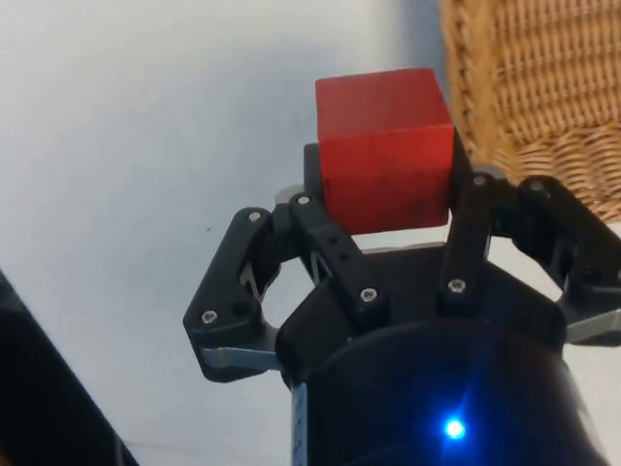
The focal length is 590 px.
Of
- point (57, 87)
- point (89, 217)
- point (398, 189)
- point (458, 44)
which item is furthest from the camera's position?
point (89, 217)

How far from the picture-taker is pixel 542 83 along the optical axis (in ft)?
1.170

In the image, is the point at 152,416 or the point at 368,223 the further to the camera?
the point at 152,416

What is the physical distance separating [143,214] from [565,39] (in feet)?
0.993

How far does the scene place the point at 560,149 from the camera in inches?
14.83

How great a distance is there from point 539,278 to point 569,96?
0.531 feet

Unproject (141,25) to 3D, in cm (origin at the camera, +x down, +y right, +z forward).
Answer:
(-12.7, -10.0, 34.8)

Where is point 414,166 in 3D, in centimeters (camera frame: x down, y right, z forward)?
(-2.5, 3.4, 19.4)

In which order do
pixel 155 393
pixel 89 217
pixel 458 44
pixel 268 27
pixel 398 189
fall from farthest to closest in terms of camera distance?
1. pixel 155 393
2. pixel 89 217
3. pixel 268 27
4. pixel 458 44
5. pixel 398 189

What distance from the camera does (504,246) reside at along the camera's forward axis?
45.1 centimetres

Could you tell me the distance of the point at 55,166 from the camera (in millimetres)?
413

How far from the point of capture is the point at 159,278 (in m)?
0.482

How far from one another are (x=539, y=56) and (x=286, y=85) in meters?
0.151

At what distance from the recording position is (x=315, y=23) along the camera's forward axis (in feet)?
1.130

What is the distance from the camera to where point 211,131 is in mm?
392

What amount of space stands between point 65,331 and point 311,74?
1.079ft

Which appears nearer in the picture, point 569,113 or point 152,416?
point 569,113

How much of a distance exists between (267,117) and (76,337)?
0.288m

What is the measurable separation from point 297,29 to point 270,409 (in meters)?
0.387

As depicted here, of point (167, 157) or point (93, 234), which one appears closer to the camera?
point (167, 157)

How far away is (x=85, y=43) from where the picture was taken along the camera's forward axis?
0.356 meters

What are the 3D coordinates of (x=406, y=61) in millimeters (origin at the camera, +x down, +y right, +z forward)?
(-110, 56, 358)

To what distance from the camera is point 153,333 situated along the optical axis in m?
0.527
